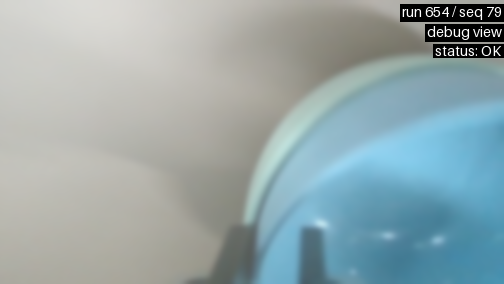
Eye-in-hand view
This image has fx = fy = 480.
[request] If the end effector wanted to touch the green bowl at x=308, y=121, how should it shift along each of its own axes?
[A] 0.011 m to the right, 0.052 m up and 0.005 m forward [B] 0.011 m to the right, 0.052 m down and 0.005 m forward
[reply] A
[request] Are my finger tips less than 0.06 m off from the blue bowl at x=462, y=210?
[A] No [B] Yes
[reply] A
